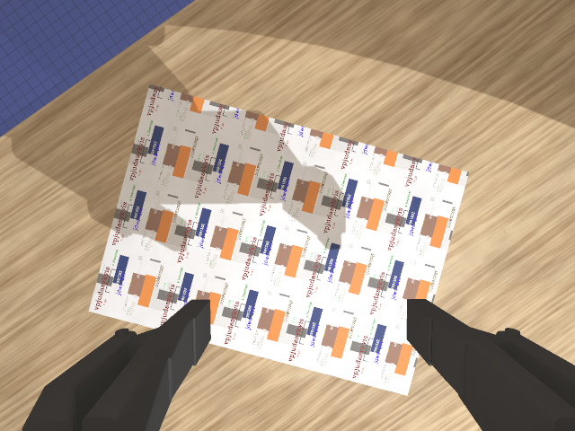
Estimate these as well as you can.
Estimate how far from the lens point (66, 109) is. Use cm.
Answer:
24.8 cm.
Point (346, 65) is how far from point (555, 283)? Use cm.
Answer:
27.4 cm.
Tell me the distance from the camera to point (555, 283). Use cm.
Answer:
25.3 cm.
